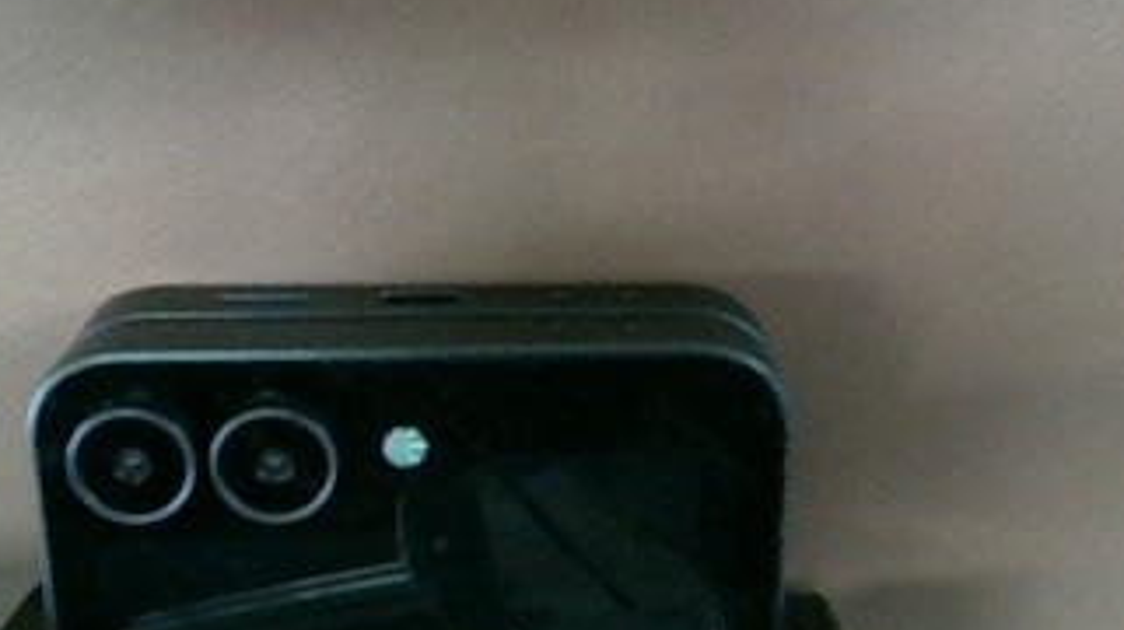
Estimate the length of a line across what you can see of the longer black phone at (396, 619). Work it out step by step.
Physical size ≈ 7.0 cm
Opposite edges: (54, 619), (775, 619)
Apparent size = 775 − 54 = 721 px
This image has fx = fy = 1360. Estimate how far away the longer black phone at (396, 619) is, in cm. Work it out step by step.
Depth = focal length × physical size ÷ apparent size = 1360 × 7.0 ÷ 721 = 13.2 cm
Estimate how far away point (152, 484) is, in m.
0.127
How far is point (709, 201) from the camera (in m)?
0.135
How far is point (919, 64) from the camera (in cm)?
13.1
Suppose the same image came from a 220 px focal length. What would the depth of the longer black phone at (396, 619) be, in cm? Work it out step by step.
Depth = focal length × physical size ÷ apparent size = 220 × 7.0 ÷ 721 = 2.1 cm
